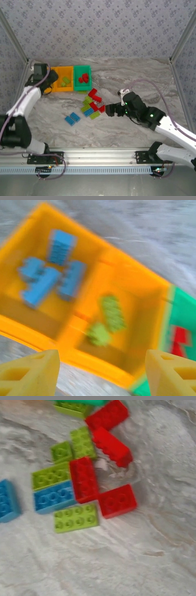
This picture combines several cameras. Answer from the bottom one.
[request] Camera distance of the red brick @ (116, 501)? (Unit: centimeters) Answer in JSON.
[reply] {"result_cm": 29.0}
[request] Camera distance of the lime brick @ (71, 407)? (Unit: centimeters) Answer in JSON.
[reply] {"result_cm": 37.9}
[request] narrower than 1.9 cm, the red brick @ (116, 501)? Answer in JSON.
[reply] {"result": false}
